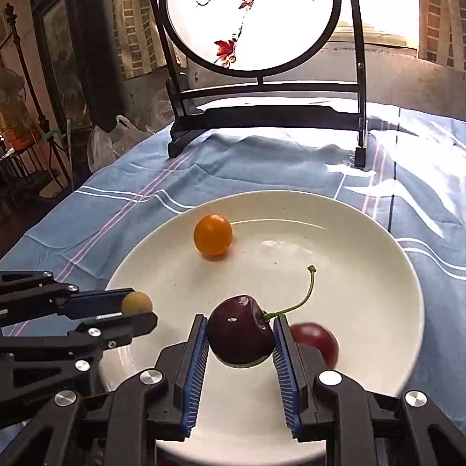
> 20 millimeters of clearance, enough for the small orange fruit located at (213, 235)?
No
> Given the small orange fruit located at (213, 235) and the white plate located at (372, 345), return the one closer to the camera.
Going with the white plate.
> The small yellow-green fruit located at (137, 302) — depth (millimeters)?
Roughly 190 millimeters.
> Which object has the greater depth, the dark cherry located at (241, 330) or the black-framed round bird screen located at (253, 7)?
The black-framed round bird screen is the more distant one.
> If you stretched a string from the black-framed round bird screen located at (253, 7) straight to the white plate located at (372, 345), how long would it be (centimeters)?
About 48.6 centimeters apart.
